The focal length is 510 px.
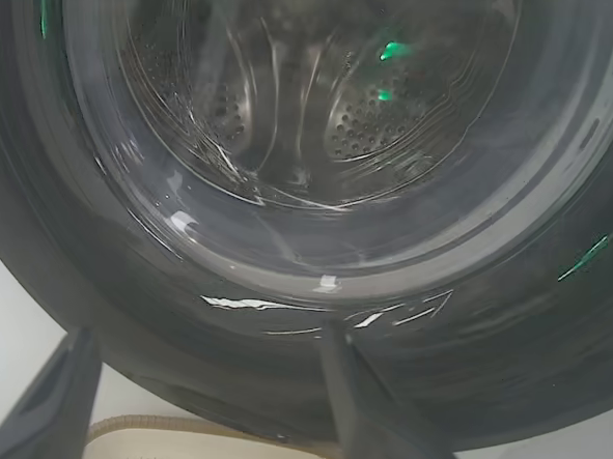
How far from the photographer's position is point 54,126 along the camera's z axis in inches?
12.62

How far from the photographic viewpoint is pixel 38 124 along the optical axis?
0.314 meters

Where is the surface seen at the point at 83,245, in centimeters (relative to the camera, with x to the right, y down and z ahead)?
(-15.7, 1.1, 34.2)

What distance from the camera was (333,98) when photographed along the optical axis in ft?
1.235

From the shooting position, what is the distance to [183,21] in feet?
1.106

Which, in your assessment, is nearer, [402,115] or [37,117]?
[37,117]

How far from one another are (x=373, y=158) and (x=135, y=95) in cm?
17.6

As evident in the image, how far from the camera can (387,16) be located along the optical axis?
350 mm

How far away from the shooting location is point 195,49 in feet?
1.143

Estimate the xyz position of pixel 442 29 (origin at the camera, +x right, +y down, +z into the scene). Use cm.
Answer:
(8.4, -12.6, 35.1)

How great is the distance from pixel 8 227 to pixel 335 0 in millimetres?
264

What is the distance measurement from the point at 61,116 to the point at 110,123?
34mm

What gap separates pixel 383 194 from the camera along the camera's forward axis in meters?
0.395

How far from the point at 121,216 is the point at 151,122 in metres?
0.070

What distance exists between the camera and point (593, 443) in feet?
2.895

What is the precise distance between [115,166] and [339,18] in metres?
0.181

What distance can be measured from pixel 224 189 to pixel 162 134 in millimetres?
62

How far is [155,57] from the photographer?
34.2 cm

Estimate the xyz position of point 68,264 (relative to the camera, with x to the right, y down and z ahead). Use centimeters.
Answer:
(-16.6, 2.4, 33.8)
